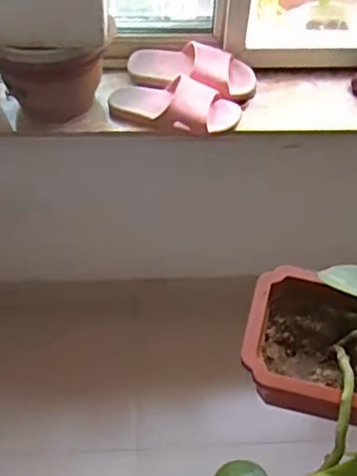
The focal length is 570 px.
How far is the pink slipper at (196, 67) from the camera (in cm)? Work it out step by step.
Opposite edges: (128, 58), (256, 81)
Actual span across the view ≈ 24.8 cm
Apparent span = √((256 - 128)² + (81 - 58)²) = 130 px
Distance from the camera = focal length · actual span / apparent span = 570 · 24.8 / 130 = 108.7 cm
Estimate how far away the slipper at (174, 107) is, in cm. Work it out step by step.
Opposite edges: (110, 94), (242, 113)
Actual span across the view ≈ 24.5 cm
Apparent span = √((242 - 110)² + (113 - 94)²) = 133 px
Distance from the camera = focal length · actual span / apparent span = 570 · 24.5 / 133 = 105.0 cm
